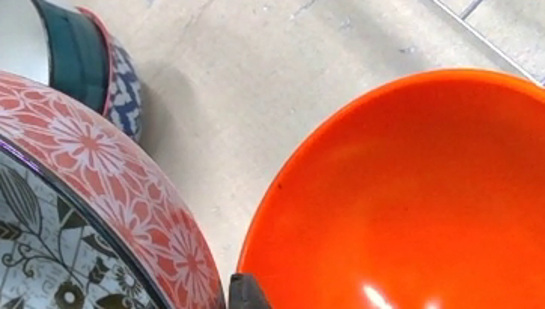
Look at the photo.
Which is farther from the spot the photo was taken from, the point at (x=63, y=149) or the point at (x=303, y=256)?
The point at (x=303, y=256) is further away.
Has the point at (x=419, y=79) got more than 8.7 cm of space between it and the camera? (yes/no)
Yes.
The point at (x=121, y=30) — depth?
The point at (x=121, y=30) sits about 42.6 cm away.
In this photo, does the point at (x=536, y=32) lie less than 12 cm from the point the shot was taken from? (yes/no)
No.
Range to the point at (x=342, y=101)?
Its depth is about 31.0 cm.
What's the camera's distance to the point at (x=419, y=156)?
Roughly 19.5 cm.
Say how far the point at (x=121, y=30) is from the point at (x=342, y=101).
Roughly 18.3 cm.
